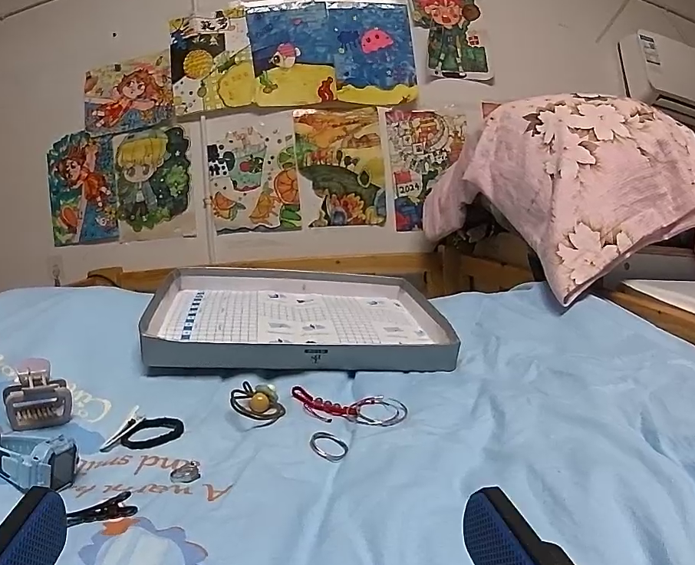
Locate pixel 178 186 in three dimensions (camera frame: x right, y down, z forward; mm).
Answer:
(-503, -304, 1364)

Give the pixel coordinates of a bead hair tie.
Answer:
(257, 405)

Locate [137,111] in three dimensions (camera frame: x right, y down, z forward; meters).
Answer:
(-0.629, -0.563, 1.322)

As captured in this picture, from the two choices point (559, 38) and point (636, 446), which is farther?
point (559, 38)

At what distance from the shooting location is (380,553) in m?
0.206

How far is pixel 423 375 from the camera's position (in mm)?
490

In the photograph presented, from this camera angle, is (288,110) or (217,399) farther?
(288,110)

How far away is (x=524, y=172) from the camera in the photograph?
74.8 centimetres

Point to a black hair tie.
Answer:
(153, 432)

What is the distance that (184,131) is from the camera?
1.343 m

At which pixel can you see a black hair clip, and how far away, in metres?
[103, 511], 0.224 metres

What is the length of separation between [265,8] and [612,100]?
41.87 inches

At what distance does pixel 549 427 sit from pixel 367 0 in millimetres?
1446

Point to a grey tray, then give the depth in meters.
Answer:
[296, 361], 0.477 meters

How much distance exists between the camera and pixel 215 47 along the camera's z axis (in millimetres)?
1317

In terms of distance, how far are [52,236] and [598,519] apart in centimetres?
161.5

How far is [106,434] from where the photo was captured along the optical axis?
13.61 inches

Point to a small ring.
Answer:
(186, 474)

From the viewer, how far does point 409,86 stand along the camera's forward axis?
4.523 feet

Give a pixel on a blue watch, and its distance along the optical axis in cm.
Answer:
[38, 457], 24.7 cm

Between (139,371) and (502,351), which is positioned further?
(502,351)

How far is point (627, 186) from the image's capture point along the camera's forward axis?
0.635 metres

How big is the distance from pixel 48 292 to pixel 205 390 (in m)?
0.347
